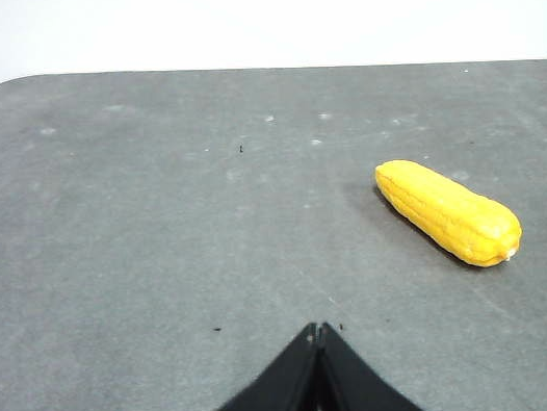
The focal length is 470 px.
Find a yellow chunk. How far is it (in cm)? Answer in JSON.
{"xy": [474, 227], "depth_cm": 29.6}
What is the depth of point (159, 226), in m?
0.36
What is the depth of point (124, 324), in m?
0.28
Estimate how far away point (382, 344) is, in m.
0.26
